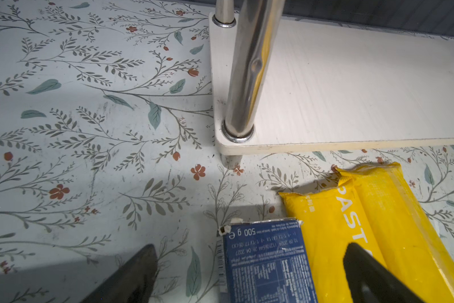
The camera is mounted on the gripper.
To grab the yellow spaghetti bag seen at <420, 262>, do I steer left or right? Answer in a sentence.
To grasp the yellow spaghetti bag seen at <420, 262>, the jaws have to slide right.
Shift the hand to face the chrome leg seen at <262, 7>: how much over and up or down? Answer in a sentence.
Aligning the claw with the chrome leg seen at <262, 7> in the end effector's frame takes 0.2in to the right and 4.0in up.
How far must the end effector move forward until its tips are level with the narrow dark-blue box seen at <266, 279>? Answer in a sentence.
Along where the gripper points, the separation between its tips and the narrow dark-blue box seen at <266, 279> is 1.0in.
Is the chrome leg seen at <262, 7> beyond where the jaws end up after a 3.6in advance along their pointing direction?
nope
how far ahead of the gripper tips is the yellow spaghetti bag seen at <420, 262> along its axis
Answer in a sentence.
The remaining forward travel before the fingers are even with the yellow spaghetti bag seen at <420, 262> is 2.1in.
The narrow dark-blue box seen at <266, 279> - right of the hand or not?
yep
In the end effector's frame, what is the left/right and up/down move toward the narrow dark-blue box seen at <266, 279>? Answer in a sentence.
To line the gripper up with the narrow dark-blue box seen at <266, 279> in its own frame, it should move 0.5in to the right and 2.6in down.
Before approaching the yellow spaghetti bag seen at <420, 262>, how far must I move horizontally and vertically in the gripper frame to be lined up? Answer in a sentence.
To center the yellow spaghetti bag seen at <420, 262> on the tool axis, the gripper moves 6.4in to the right and 3.5in down.
